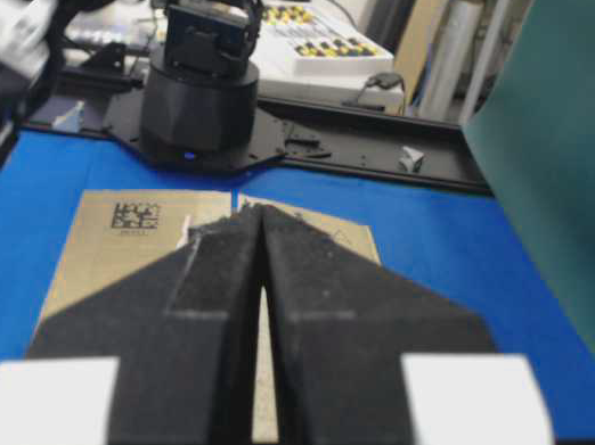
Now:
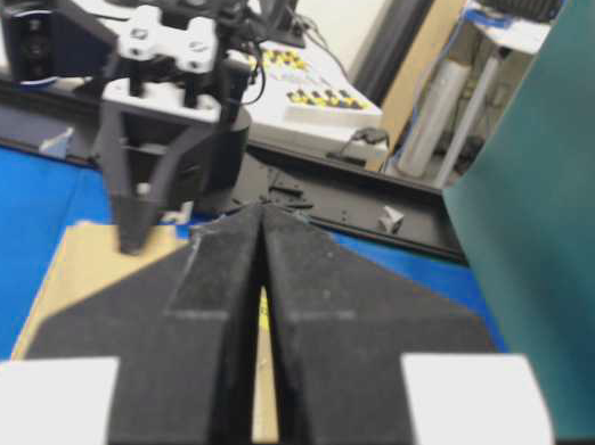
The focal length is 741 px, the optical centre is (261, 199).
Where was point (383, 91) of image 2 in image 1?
[397, 37]
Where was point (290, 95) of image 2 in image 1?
[298, 48]
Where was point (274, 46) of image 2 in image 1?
[278, 2]
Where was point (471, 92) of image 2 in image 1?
[485, 30]
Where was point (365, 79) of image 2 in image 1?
[376, 26]
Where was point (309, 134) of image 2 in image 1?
[321, 86]
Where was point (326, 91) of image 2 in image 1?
[335, 41]
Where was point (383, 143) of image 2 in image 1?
[398, 87]
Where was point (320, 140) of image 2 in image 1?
[334, 90]
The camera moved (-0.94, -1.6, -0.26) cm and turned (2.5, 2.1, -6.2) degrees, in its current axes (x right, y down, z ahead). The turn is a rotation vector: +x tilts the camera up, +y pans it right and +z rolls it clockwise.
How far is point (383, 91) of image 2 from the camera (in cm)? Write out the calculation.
In image 1: (397, 37)
Lens distortion: small
Without the rotation = (397, 37) rotated by (-2.5, -2.1, 6.2) degrees = (383, 85)
Disparity in y = 85 − 91 = -6 px, too small to triangulate
Depth ≈ 294.7 cm
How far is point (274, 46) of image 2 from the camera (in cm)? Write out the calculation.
In image 1: (278, 2)
Lens distortion: small
Without the rotation = (278, 2) rotated by (-2.5, -2.1, 6.2) degrees = (270, 38)
Disparity in y = 38 − 46 = -8 px, too small to triangulate
Depth ≈ 155.5 cm
